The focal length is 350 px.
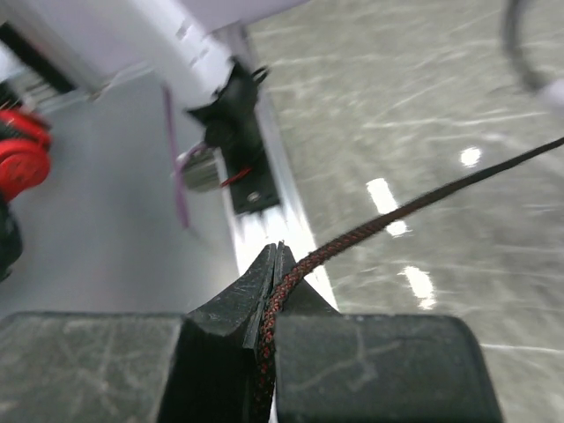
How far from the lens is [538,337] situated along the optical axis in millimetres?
346

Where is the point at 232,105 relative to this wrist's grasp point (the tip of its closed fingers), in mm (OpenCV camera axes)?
(-57, -134, 234)

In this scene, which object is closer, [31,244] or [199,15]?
[31,244]

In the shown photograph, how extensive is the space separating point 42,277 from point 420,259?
0.533 metres

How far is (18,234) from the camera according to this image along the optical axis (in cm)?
52.8

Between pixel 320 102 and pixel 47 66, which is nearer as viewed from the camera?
pixel 320 102

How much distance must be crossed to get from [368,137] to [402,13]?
25.3cm

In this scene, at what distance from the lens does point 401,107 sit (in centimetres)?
49.5

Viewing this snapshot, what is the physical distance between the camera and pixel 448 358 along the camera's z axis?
31 millimetres

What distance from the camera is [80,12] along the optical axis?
0.562m

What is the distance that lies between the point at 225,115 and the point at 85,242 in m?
0.309

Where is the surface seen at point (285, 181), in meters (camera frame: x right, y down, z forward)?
(-0.003, -0.039, 0.485)

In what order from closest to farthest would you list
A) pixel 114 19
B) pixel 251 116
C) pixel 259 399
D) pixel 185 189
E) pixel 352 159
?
pixel 259 399 < pixel 114 19 < pixel 251 116 < pixel 352 159 < pixel 185 189

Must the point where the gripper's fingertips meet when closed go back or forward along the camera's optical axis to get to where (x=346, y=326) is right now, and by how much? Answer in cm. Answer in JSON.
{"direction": "back", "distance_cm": 11.6}

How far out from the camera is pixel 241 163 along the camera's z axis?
494mm

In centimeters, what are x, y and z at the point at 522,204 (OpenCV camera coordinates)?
(27.5, -0.6, 40.3)

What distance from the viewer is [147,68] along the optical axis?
0.653 m

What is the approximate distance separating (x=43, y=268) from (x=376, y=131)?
1.746ft

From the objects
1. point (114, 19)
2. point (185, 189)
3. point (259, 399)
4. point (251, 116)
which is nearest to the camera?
point (259, 399)

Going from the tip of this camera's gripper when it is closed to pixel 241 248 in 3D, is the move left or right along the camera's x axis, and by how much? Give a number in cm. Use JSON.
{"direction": "left", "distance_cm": 5.6}

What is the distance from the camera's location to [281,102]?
1.803 ft

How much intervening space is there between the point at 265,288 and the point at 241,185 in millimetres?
402

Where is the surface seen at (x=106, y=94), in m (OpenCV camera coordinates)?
(-0.346, -0.218, 0.651)

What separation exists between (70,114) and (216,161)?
346 mm

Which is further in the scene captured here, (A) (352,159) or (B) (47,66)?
(B) (47,66)

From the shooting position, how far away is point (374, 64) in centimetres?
53.9

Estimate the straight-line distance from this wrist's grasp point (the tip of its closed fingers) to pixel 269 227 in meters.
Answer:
0.314
